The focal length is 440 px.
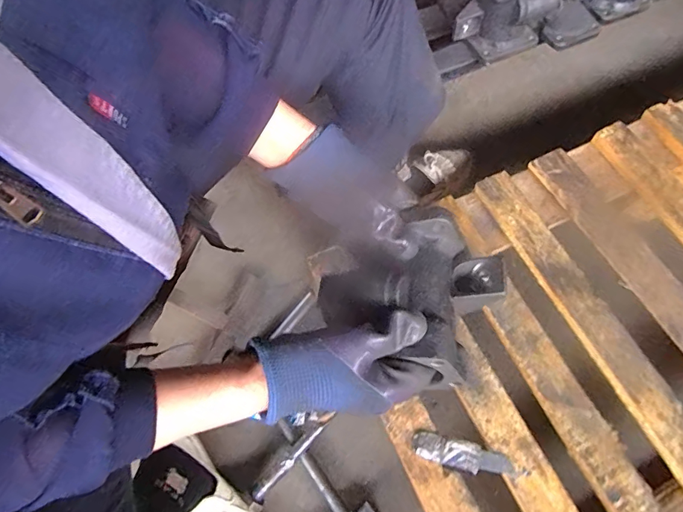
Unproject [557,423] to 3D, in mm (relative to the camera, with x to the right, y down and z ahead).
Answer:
(248, 192, 502)

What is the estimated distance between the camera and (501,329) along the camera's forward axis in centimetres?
54.9

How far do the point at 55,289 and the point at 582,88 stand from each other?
3.352 ft

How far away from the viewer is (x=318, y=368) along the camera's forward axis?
30.4 cm

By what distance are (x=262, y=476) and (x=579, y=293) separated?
48.4 cm

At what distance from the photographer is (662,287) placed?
569mm

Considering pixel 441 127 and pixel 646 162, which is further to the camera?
pixel 441 127

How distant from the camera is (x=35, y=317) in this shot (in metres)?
0.184

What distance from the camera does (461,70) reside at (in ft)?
2.517

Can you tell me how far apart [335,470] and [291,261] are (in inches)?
12.91

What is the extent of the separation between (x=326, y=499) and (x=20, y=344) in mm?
517

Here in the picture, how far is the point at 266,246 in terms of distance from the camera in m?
0.744

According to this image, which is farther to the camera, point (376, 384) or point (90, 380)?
point (376, 384)

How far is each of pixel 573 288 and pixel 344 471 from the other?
1.303ft

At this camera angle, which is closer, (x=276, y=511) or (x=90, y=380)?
(x=90, y=380)

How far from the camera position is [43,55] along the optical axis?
17.2 centimetres

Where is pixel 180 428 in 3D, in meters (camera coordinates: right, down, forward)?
(-0.106, 0.114, 0.289)

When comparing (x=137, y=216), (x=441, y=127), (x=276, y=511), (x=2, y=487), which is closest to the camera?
(x=137, y=216)

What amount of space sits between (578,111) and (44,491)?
1.000m

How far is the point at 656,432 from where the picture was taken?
0.496 metres

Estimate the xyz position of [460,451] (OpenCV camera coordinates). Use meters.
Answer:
(0.133, 0.218, 0.488)

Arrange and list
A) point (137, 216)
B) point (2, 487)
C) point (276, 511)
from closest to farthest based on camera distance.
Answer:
1. point (137, 216)
2. point (2, 487)
3. point (276, 511)

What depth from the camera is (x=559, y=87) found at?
35.94 inches
